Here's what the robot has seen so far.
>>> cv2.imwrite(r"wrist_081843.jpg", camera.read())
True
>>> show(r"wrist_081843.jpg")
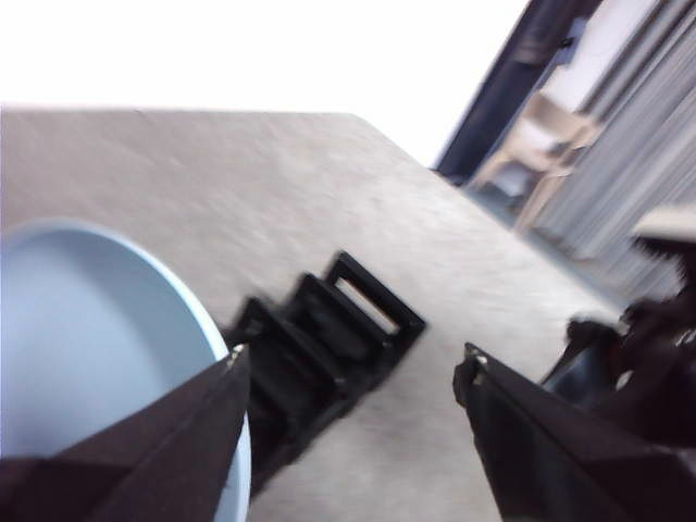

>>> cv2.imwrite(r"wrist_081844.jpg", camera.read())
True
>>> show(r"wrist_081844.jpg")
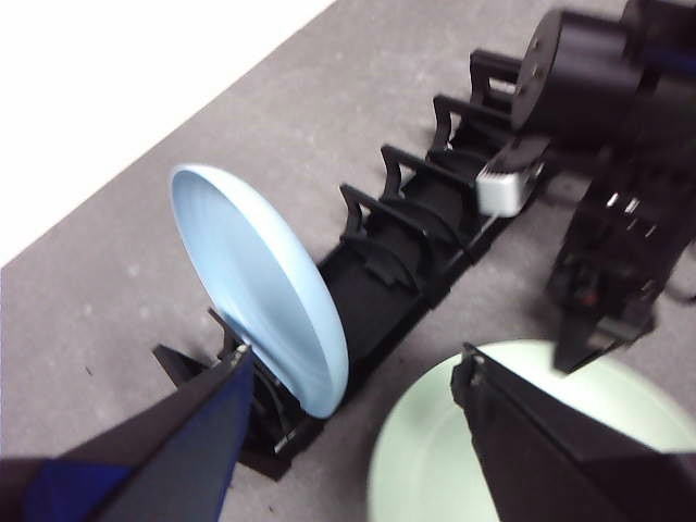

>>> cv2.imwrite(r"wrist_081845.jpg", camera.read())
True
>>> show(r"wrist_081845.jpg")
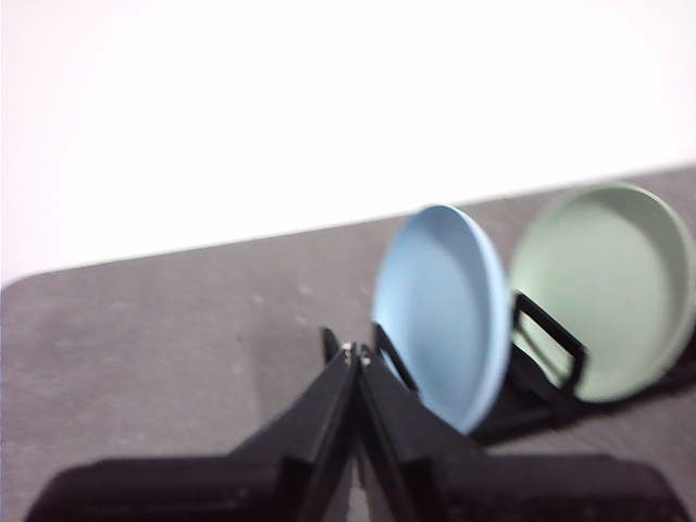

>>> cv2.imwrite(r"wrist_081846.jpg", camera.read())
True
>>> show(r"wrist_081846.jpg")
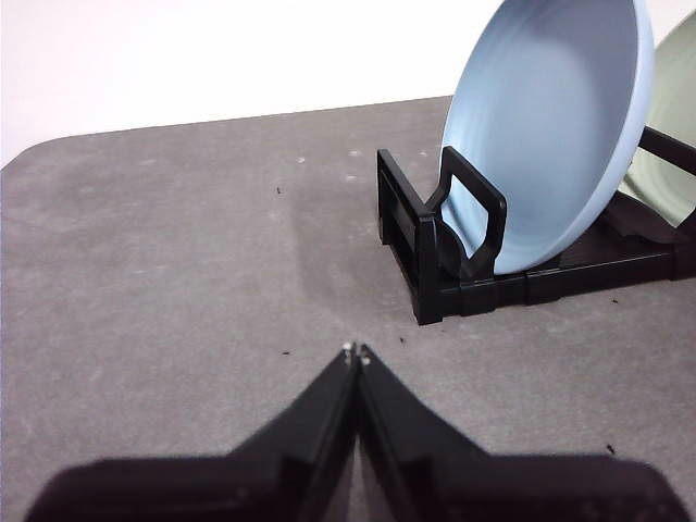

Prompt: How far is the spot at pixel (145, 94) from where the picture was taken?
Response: Approximately 69.7 cm

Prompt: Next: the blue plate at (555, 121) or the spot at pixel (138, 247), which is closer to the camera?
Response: The blue plate at (555, 121)

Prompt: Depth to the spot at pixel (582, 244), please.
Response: Approximately 37.7 cm

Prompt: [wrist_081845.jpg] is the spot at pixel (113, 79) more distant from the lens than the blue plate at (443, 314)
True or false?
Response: True

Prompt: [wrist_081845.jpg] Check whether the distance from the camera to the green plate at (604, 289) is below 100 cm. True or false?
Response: True

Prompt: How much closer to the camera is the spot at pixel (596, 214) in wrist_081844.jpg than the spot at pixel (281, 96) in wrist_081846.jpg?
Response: 46.3 cm

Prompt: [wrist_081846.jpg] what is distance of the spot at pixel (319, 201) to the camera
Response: Approximately 48.4 cm

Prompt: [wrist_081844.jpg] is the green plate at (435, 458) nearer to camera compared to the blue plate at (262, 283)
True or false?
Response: True

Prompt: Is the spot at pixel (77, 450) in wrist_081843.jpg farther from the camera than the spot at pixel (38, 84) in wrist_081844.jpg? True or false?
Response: False

